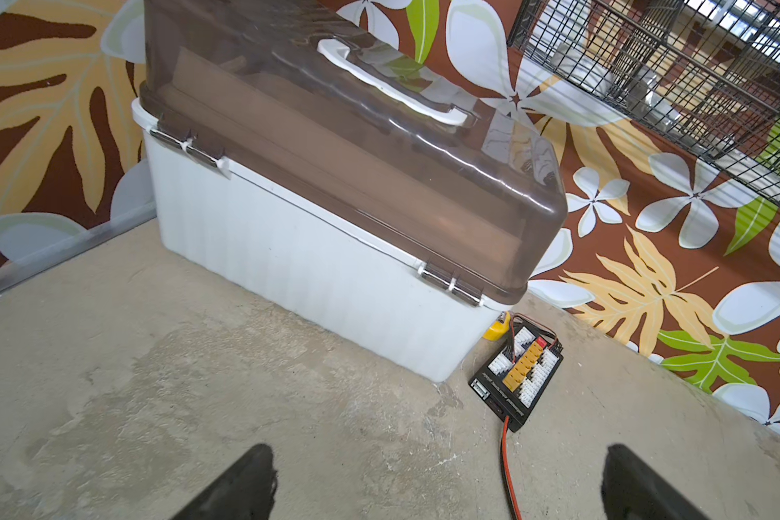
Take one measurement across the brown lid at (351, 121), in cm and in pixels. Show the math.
Actual size ≈ 30.5 cm
Edges: (144, 11), (556, 231)
Apparent size = √((556 - 144)² + (231 - 11)²) = 467 px
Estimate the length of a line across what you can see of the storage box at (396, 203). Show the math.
Actual size ≈ 30.9 cm
Edges: (147, 75), (531, 273)
Apparent size = √((531 - 147)² + (273 - 75)²) = 432 px
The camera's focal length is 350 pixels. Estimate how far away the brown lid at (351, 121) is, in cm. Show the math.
Depth = focal length · actual size / apparent size = 350 · 30.5 / 467 = 22.9 cm
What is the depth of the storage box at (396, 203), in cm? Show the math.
Depth = focal length · actual size / apparent size = 350 · 30.9 / 432 = 25.0 cm
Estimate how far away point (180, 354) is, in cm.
28.0
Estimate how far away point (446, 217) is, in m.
0.251
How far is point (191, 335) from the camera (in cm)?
29.4
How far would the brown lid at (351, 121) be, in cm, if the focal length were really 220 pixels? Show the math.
Depth = focal length · actual size / apparent size = 220 · 30.5 / 467 = 14.4 cm
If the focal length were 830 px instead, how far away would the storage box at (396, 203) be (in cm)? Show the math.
Depth = focal length · actual size / apparent size = 830 · 30.9 / 432 = 59.4 cm
